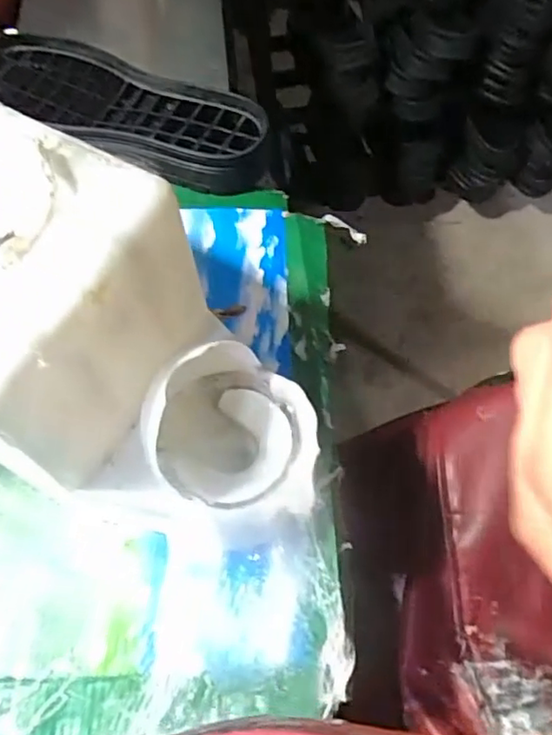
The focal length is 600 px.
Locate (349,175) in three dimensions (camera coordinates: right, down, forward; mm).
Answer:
(161, -424, 1288)

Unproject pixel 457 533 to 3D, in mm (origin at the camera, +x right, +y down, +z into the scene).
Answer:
(132, 120, 438)

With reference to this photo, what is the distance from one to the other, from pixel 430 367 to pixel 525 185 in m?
0.44

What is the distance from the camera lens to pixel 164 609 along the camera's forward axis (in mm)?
345

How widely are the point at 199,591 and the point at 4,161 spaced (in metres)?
0.24

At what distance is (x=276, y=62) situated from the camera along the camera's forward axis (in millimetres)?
1114

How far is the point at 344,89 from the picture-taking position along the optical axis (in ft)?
3.33

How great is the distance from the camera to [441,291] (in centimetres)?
129.1

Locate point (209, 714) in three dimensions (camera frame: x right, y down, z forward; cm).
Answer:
(-3.4, 17.8, 32.3)

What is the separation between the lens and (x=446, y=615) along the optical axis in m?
0.44

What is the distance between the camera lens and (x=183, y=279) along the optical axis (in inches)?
13.44

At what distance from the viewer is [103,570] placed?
1.165 ft

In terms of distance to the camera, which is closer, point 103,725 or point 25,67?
point 103,725

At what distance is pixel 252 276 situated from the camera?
444 mm

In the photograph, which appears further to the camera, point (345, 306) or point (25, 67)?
point (345, 306)

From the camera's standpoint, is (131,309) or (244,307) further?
(244,307)

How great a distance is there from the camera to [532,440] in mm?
166

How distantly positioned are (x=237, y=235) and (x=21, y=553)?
0.26 metres

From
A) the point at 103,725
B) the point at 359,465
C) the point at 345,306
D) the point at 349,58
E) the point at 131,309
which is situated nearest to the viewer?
the point at 131,309

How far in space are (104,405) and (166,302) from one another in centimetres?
6.6

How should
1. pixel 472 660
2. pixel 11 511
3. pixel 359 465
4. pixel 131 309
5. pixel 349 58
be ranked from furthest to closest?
pixel 349 58
pixel 359 465
pixel 472 660
pixel 11 511
pixel 131 309

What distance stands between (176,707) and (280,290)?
0.26 metres

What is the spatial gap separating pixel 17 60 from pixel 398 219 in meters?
1.01
